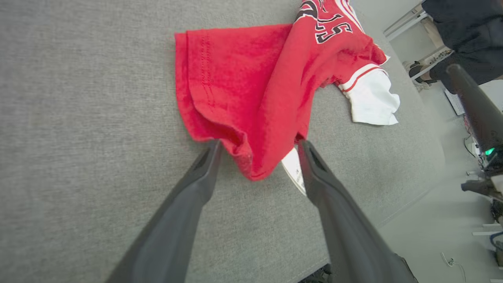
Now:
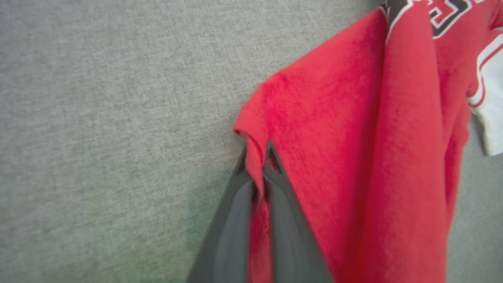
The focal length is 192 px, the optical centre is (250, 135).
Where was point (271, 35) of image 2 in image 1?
[228, 15]
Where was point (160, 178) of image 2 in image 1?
[151, 51]
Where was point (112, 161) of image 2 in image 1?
[127, 34]
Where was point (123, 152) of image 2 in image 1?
[134, 33]
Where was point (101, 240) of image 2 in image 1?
[111, 64]
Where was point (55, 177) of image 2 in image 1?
[94, 30]
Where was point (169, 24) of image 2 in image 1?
out of view
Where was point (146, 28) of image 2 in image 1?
out of view
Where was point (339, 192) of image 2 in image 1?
[248, 90]
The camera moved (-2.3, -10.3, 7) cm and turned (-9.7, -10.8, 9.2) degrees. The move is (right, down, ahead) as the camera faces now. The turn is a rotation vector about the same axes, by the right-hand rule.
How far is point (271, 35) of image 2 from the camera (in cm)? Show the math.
In image 1: (228, 15)
Lens distortion: small
Corrected for the turn = (228, 15) rotated by (9.7, 10.8, -9.2) degrees = (240, -31)
Disparity in y = -31 - 35 = -66 px
Pixels from centre = -31 - 135 = -166 px
Depth = (focal length · move down - pixels from centre · move ahead) / disparity = (192 · (-10.3) - (-166) · 7) / (-66) = (-1977.6 - (-1162)) / (-66) = -815.6 / (-66) = 12.4 cm
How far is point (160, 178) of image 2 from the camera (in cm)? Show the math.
In image 1: (151, 51)
Lens distortion: small
Corrected for the turn = (151, 51) rotated by (9.7, 10.8, -9.2) degrees = (173, 33)
Disparity in y = 33 - 178 = -145 px
Pixels from centre = 33 - 135 = -102 px
Depth = (focal length · move down - pixels from centre · move ahead) / disparity = (192 · (-10.3) - (-102) · 7) / (-145) = (-1977.6 - (-714)) / (-145) = -1263.6 / (-145) = 8.7 cm
